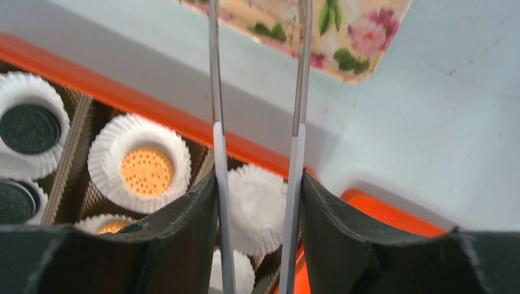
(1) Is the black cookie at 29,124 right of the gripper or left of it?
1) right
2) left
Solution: 2) left
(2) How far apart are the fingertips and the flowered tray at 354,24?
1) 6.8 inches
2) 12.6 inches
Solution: 1) 6.8 inches
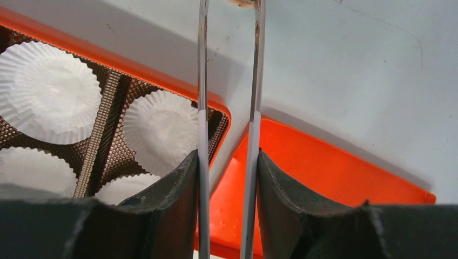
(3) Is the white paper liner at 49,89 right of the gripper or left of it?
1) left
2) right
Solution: 1) left
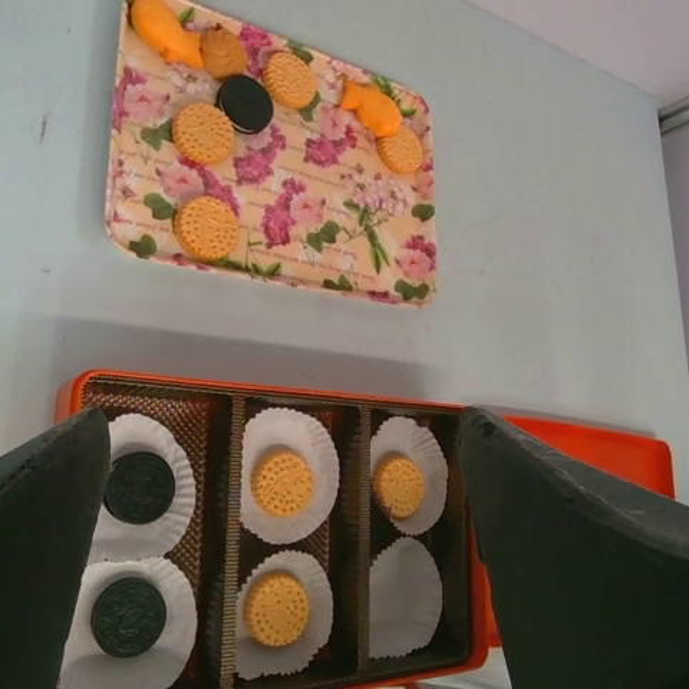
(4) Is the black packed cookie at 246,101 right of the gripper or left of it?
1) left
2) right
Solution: 1) left
